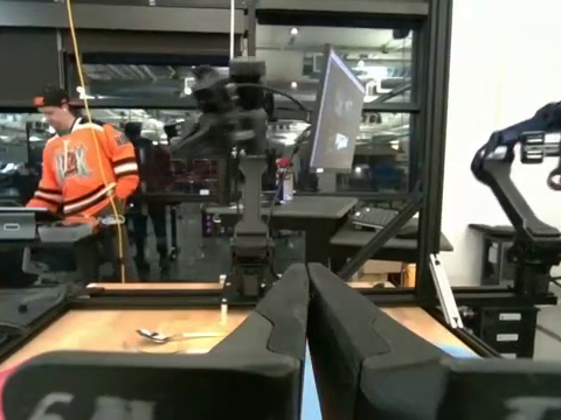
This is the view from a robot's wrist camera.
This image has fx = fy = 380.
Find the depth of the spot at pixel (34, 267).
Roughly 2.81 meters.
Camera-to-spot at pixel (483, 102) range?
Roughly 2.99 meters.
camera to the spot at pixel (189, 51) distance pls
Roughly 3.13 meters.
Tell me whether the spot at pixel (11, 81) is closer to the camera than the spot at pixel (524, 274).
No.
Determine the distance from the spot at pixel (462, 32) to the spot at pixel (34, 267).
Roughly 3.76 meters.
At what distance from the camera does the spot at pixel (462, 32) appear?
Roughly 2.95 meters.
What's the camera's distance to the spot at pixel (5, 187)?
Roughly 3.31 meters.
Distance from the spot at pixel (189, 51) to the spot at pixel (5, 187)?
Roughly 2.07 meters.
